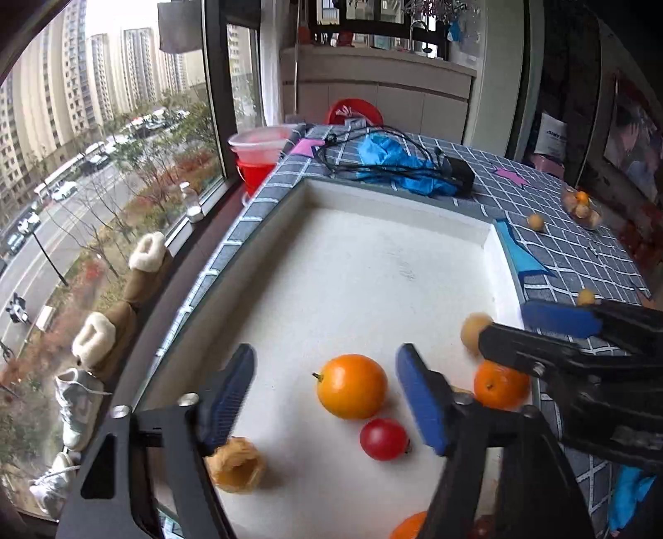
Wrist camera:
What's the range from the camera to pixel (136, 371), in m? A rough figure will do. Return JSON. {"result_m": 0.56}
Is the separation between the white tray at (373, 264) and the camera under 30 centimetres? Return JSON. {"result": true}
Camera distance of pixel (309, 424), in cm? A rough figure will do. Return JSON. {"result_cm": 12}
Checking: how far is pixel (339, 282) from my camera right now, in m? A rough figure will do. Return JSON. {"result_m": 0.19}
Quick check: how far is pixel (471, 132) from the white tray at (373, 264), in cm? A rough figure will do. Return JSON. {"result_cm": 154}
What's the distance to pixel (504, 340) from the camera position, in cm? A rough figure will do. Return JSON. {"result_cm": 9}
